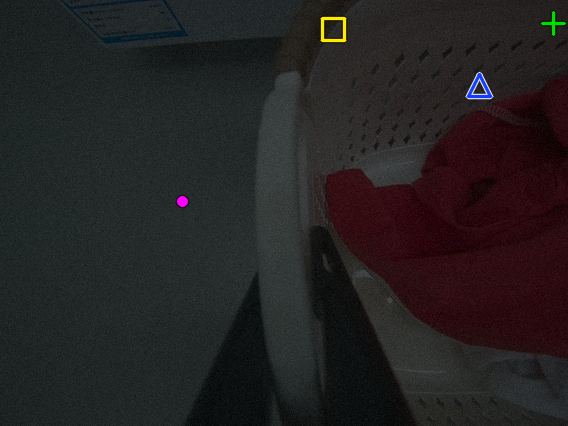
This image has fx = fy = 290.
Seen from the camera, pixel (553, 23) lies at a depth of 12.2 centimeters.
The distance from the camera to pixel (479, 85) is 15.8 centimeters.
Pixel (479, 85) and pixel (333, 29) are 10.8 centimeters apart.
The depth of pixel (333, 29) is 10.4 centimeters.
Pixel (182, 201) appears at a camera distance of 25.2 centimeters.
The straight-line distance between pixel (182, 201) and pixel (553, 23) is 25.8 centimeters.
